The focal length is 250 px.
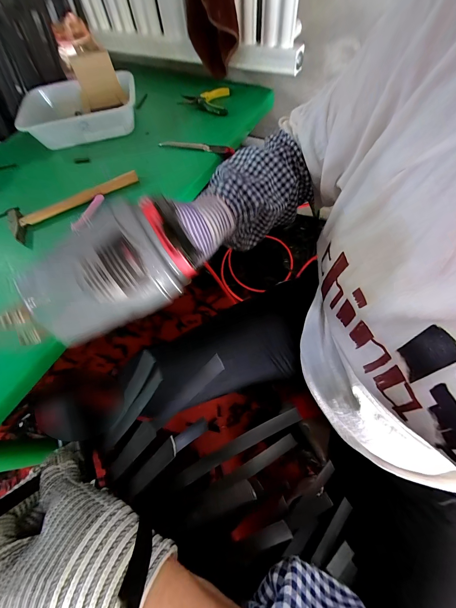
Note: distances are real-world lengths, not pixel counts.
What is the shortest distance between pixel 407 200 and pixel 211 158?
477 millimetres

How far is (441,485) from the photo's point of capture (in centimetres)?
28.9

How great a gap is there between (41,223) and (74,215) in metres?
0.068

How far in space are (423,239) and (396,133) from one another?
87mm

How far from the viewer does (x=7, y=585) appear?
12.3cm

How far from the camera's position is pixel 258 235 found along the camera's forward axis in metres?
0.330

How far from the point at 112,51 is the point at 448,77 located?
1.027 metres

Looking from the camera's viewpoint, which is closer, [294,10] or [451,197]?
[451,197]

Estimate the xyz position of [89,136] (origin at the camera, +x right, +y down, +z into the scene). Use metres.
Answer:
(-0.331, -0.400, 0.589)

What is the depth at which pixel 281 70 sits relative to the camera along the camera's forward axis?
0.608 meters

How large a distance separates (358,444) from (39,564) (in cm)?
35.3

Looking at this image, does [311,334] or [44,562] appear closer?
[44,562]

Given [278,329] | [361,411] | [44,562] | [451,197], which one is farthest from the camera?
[278,329]

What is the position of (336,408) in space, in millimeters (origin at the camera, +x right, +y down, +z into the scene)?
(148, 143, 335)

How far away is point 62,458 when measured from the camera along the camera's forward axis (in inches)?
7.42

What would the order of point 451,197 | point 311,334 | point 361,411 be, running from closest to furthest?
1. point 451,197
2. point 361,411
3. point 311,334

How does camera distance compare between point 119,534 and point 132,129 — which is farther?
point 132,129

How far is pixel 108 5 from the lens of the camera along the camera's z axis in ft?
2.337

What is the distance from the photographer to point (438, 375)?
0.596 feet

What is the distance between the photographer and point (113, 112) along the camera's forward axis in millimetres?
544

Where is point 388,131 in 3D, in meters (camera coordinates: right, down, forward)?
(0.130, -0.140, 0.199)

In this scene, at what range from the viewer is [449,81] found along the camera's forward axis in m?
0.159

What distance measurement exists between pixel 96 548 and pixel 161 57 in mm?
1025
